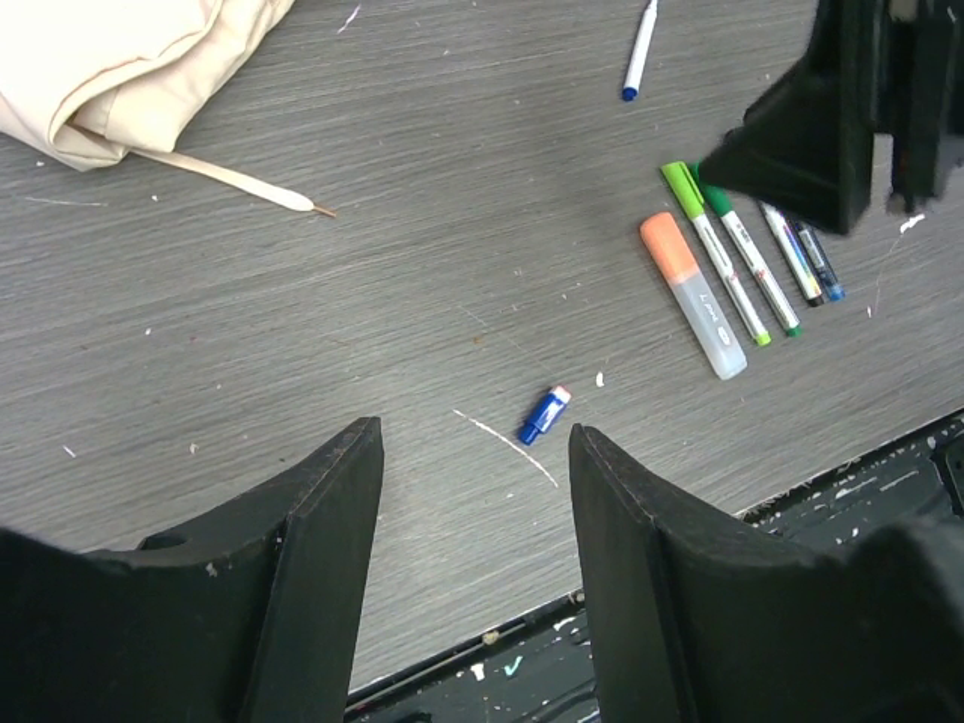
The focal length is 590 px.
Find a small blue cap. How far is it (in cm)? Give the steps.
Location: (544, 416)
Endpoints: (521, 441), (566, 391)
Apparent size = sqrt((566 - 521)**2 + (441 - 391)**2) = 67 px
Actual size ~ 4.0 cm
Depth = focal length * actual size / apparent size = 590 * 4.0 / 67 = 35.2 cm
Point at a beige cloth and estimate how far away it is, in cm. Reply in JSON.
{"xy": [121, 61], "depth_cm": 26.8}
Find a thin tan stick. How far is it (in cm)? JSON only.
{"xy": [226, 178], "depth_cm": 32.4}
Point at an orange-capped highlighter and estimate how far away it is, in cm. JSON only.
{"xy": [693, 294], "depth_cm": 38.4}
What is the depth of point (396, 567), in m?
0.328
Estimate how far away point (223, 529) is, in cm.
7.8
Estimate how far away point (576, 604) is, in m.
0.355
